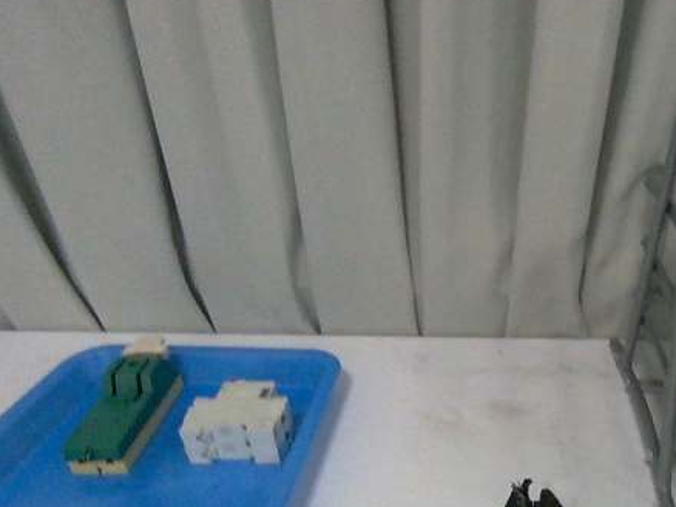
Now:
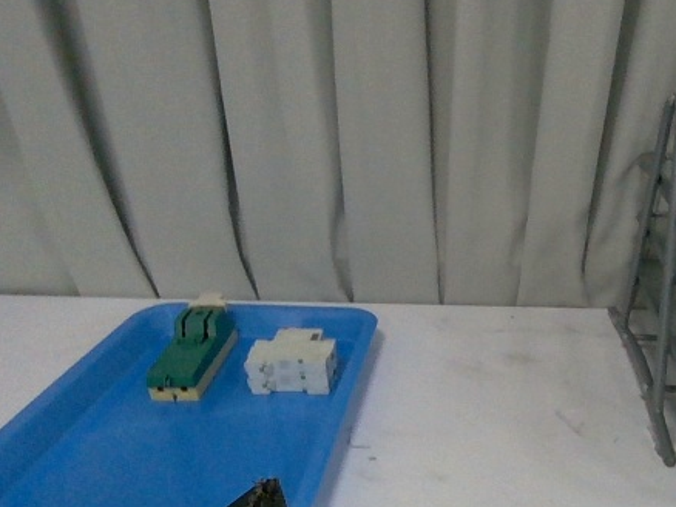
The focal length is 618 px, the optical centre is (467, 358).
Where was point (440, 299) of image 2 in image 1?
[418, 330]
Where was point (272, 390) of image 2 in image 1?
[214, 459]
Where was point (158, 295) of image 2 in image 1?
[102, 327]
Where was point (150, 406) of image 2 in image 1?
[70, 481]
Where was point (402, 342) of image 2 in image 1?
[370, 389]
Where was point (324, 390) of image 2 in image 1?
[274, 459]
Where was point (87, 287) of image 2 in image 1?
[22, 320]
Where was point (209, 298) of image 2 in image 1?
[146, 343]
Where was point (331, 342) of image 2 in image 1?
[281, 401]
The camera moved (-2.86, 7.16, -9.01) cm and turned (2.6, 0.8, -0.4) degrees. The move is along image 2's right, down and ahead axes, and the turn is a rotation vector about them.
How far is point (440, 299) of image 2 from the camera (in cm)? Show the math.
Same point in image 1: (418, 330)
Lens distortion: small
Without the rotation = (418, 330) rotated by (-2.6, -0.8, 0.4) degrees = (409, 358)
Shift in y = 358 - 299 = 59 px
Pixels from centre = 358 - 358 = 0 px
Depth = (focal length * move down - pixels from centre * move ahead) / shift = (618 * 7.16 - 0 * (-9.01)) / 59 = (4424.88 - 0) / 59 = 4424.88 / 59 = 75.0 cm
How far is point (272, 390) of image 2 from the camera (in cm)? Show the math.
Same point in image 1: (214, 459)
Lens distortion: small
Without the rotation = (214, 459) rotated by (-2.6, -0.8, 0.4) degrees = (201, 487)
Shift in y = 487 - 390 = 97 px
Pixels from centre = 487 - 358 = 129 px
Depth = (focal length * move down - pixels from centre * move ahead) / shift = (618 * 7.16 - 129 * (-9.01)) / 97 = (4424.88 - (-1162.29)) / 97 = 5587.17 / 97 = 57.6 cm
